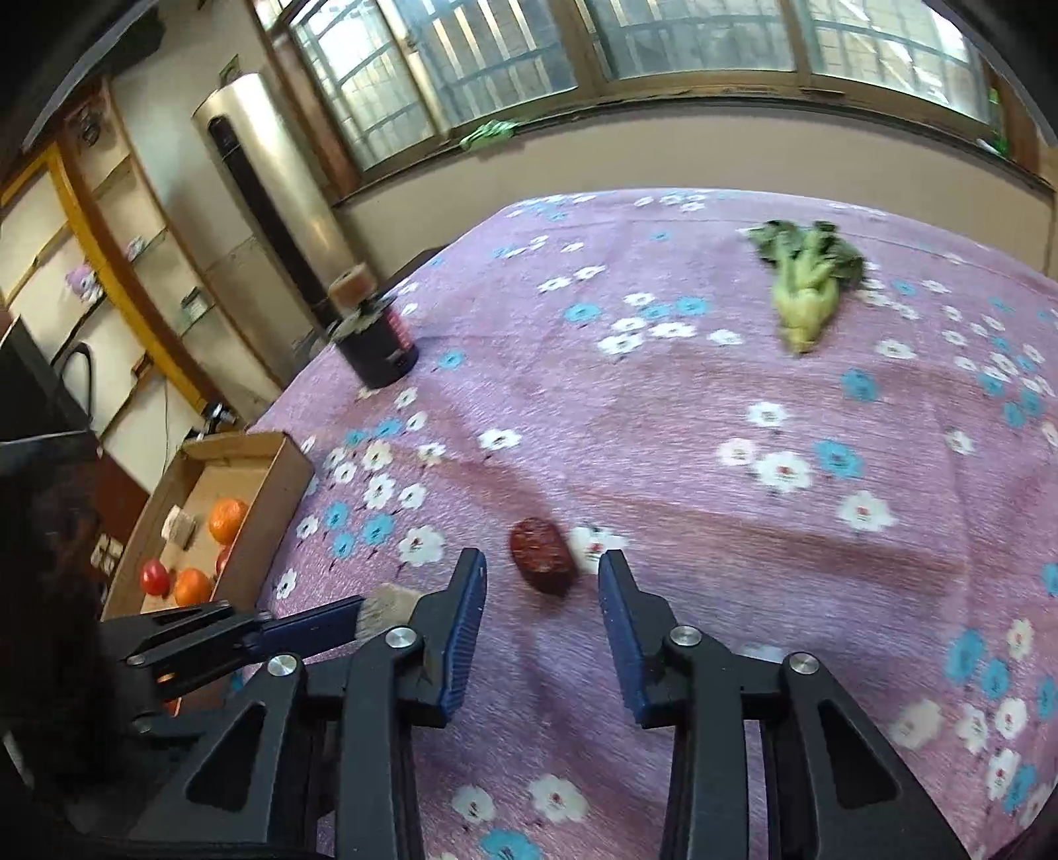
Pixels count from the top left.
What's the minimum gripper opening that fits around the dark red wrinkled fruit? Use a full sentence.
Answer: From the image, the width of the dark red wrinkled fruit is estimated at 2.2 cm.
The length of the dark red wrinkled fruit is what? Use a full sentence.
Answer: Taking its longest dimension, the dark red wrinkled fruit measures about 3.4 cm.
The dark red wrinkled fruit seen at (539,554) is how far from the tall silver appliance seen at (265,198)? Use a full sentence.
Answer: The Euclidean distance from the tall silver appliance to the dark red wrinkled fruit measures 191.3 cm.
